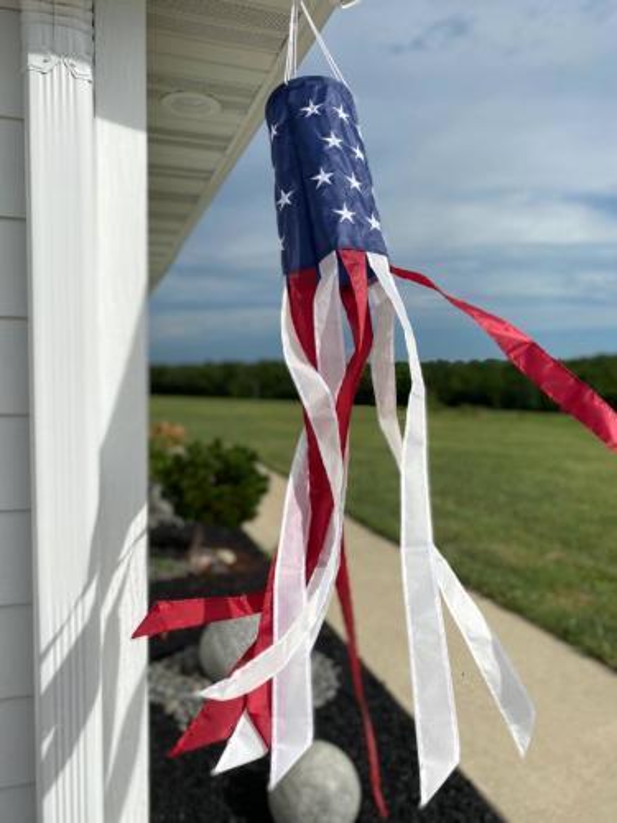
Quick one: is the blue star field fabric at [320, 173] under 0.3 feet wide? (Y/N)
N
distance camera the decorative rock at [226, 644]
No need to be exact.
10 feet
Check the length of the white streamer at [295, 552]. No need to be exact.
2 feet
